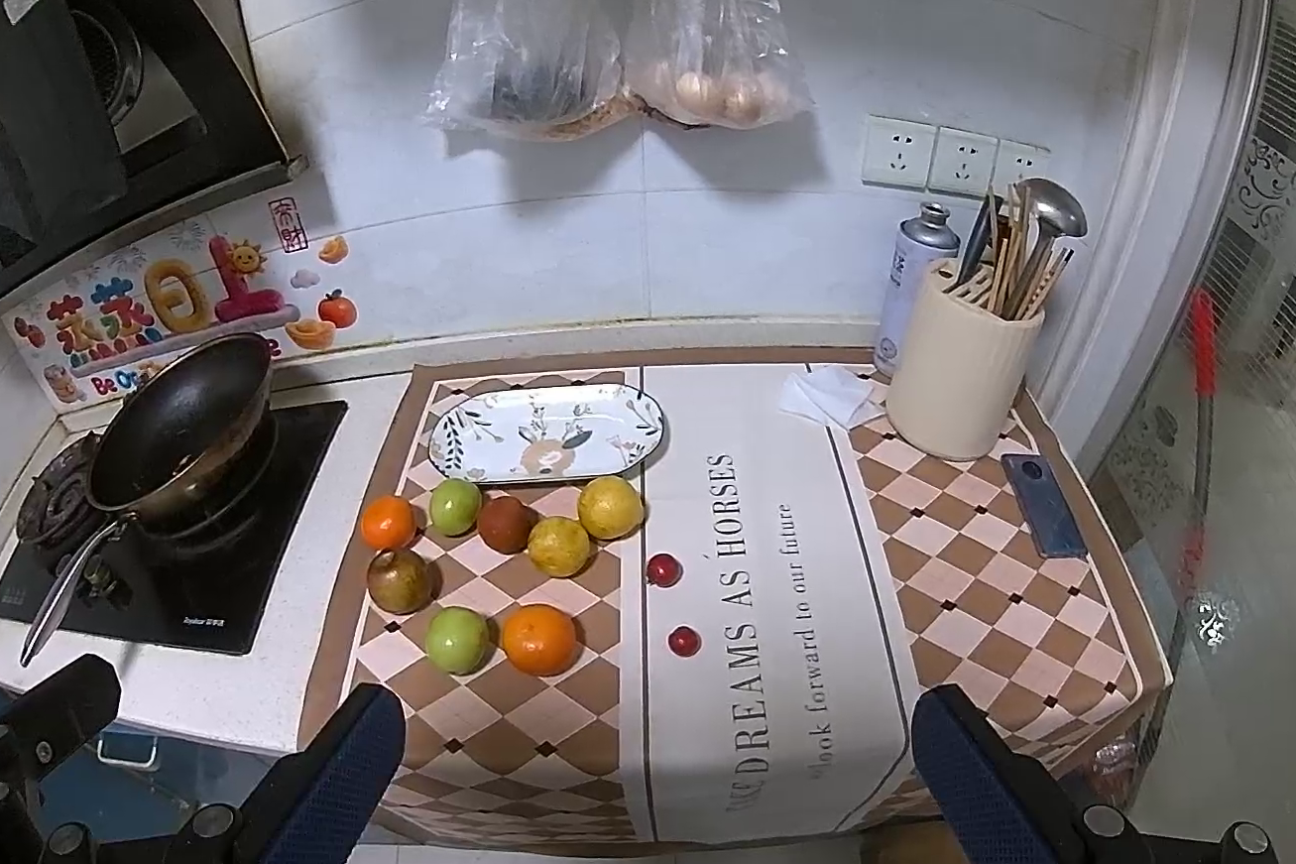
- Listing the black wok and the phone by position from left to right, someone accidentally reversed the order. Which ended up first, the phone or the black wok?
- The phone.
- Which side of the frame should the arm head for if it wants to touch the black wok: left or right?
- Left.
- Moving sideways at a steady speed, the cream utensil holder at (965, 376) would exit the picture quickest by heading which way, left or right?
- Right.
- Suppose you trimmed away the left half of the picture. Would most of the phone remain?
- Yes.
- If you had to point to where the cream utensil holder at (965, 376) is, would you point left or right of centre?
- Right.
